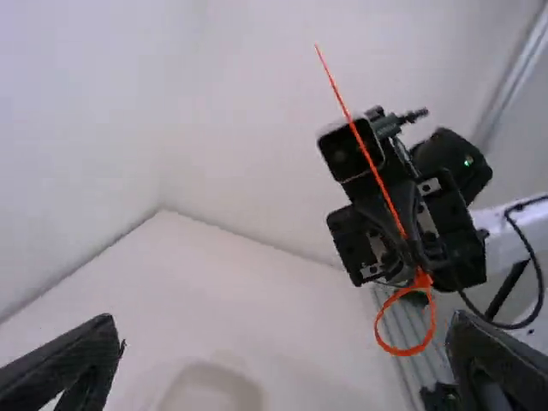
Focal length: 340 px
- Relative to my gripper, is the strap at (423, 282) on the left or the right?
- Confirmed: right.
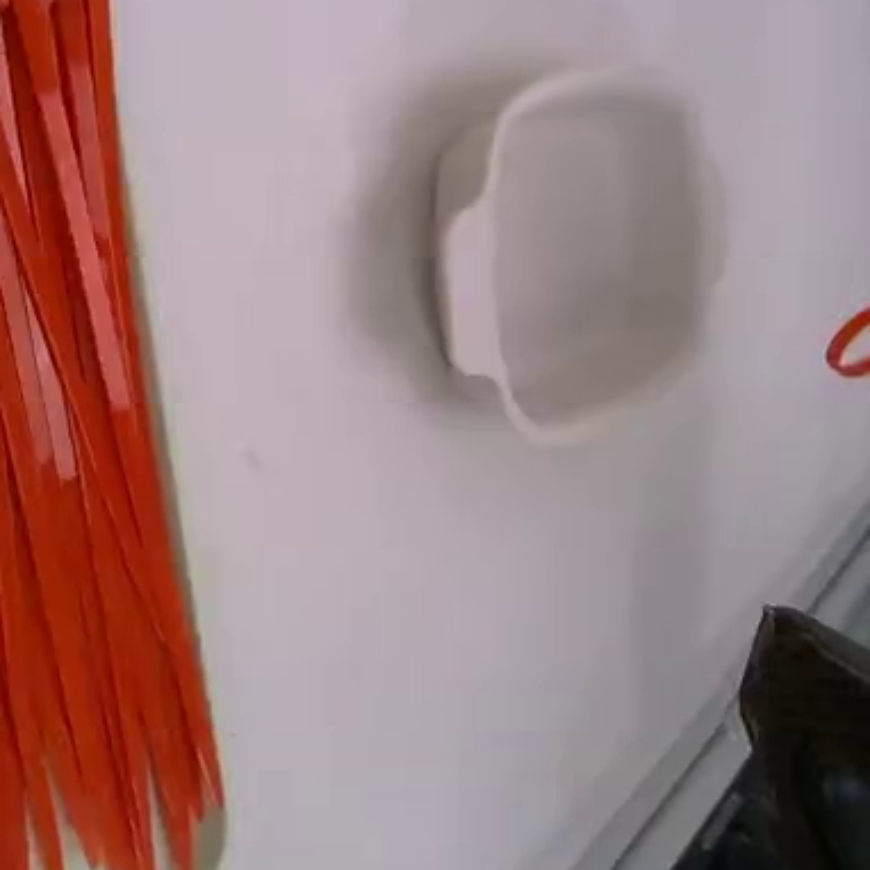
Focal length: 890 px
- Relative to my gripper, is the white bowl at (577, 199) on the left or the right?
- Confirmed: right.
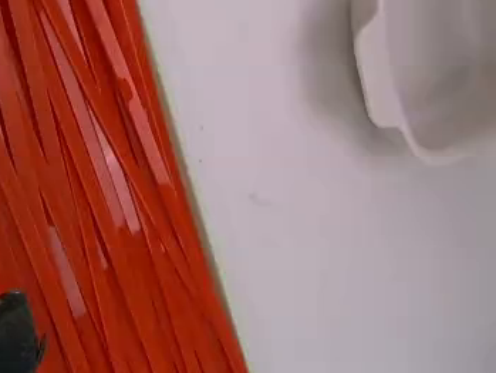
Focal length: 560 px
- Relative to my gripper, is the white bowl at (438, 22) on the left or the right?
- Confirmed: right.
